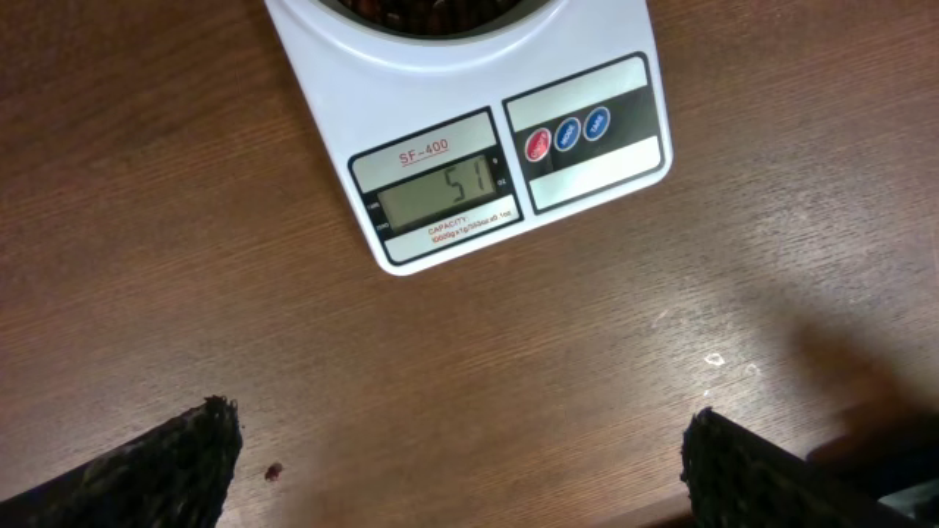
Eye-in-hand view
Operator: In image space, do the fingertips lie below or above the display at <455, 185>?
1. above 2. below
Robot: 2
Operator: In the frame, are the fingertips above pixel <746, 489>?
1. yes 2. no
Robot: 1
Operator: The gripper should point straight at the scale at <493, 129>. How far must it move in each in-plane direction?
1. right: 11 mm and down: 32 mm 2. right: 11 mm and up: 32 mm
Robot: 2
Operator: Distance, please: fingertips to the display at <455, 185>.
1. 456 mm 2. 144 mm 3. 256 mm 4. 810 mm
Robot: 2
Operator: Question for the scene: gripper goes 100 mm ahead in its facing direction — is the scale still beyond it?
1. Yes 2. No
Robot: 1
